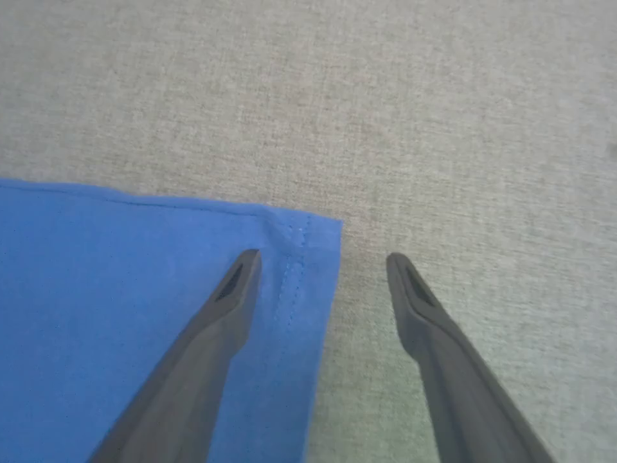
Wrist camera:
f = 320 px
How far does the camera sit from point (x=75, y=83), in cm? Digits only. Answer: 12.8
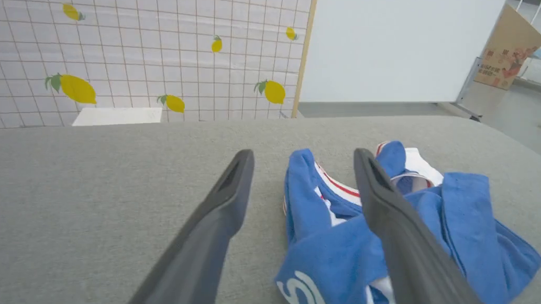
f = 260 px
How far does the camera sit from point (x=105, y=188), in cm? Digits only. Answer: 24.6
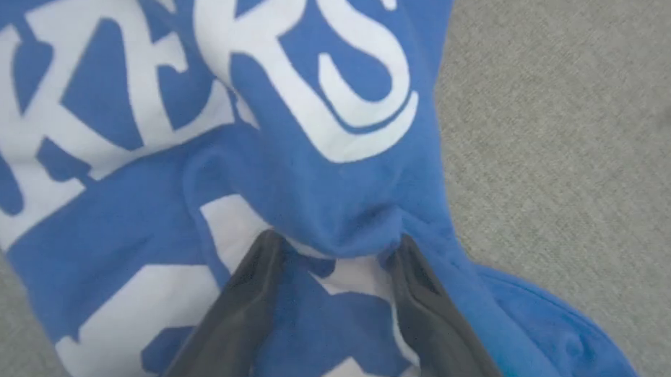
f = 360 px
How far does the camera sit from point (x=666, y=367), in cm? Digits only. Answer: 11.0
